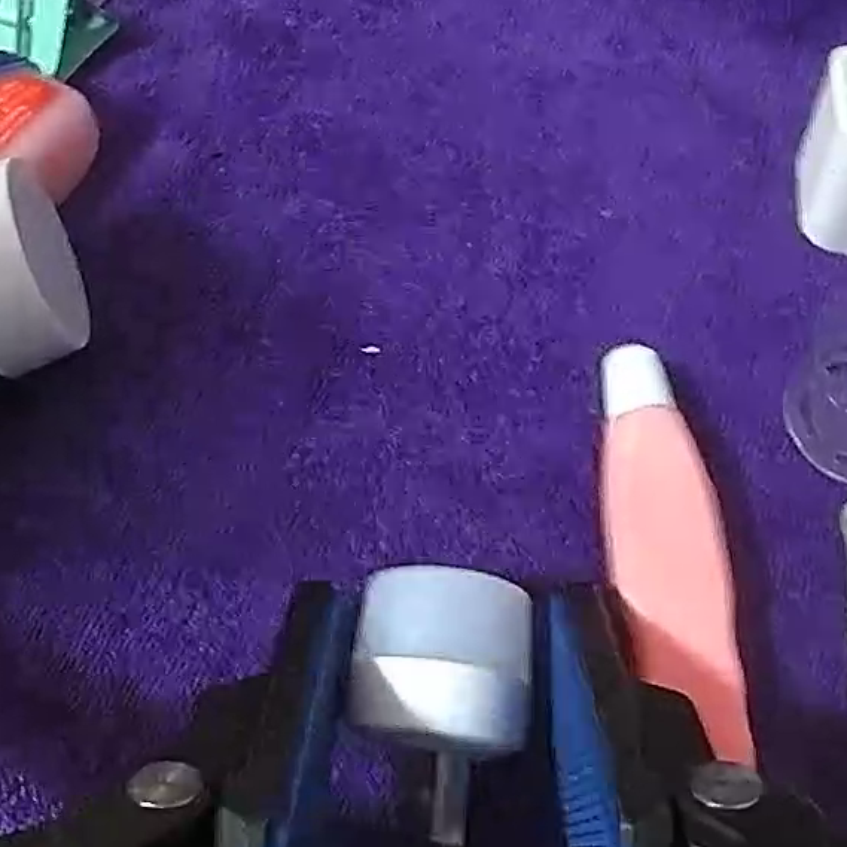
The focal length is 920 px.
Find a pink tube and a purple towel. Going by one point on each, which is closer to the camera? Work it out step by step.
Pink tube: at (669, 544), depth ≈ 12.0 cm
Purple towel: at (427, 112), depth ≈ 17.7 cm
Compare the depths: 12.0 < 17.7
Closer: pink tube
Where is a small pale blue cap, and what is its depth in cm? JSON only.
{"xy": [438, 658], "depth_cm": 10.4}
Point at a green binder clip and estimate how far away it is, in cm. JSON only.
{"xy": [18, 15], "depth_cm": 18.1}
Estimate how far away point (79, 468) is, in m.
0.144
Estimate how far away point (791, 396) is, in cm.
14.2
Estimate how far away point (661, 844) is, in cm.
7.2
